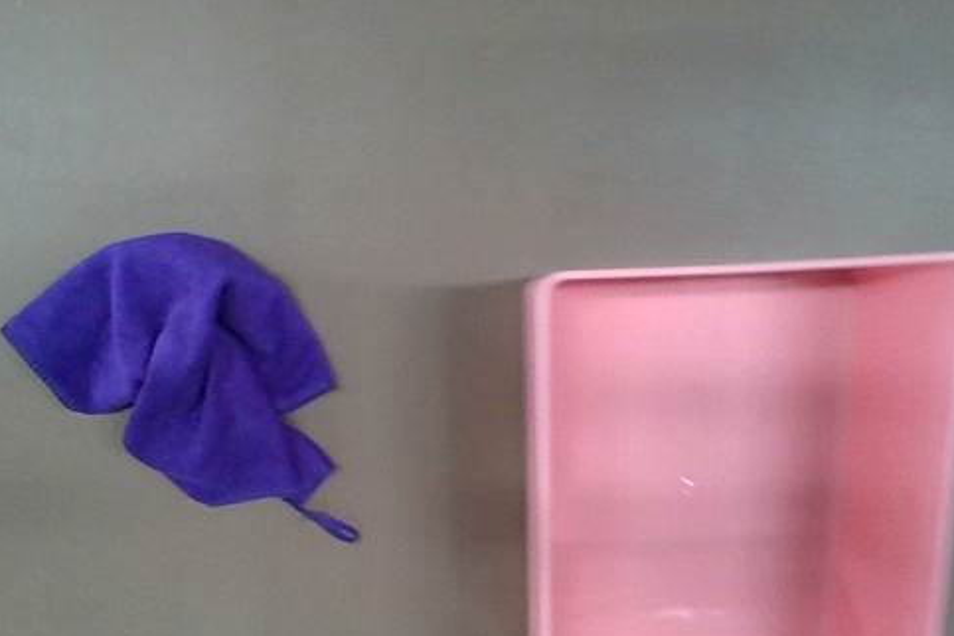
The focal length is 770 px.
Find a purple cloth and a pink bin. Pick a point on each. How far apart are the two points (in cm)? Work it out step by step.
Purple cloth: pixel (166, 328), depth ≈ 48.8 cm
Pink bin: pixel (745, 427), depth ≈ 53.1 cm
Gap across the image ≈ 39.5 cm
Depth gap = 53.1 - 48.8 = 4.3 cm
Total distance = sqrt(gap across the image^2 + depth gap^2) = sqrt(39.5^2 + 4.3^2) = 39.7 cm
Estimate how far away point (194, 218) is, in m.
0.501
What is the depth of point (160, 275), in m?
0.482
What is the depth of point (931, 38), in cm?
48.1
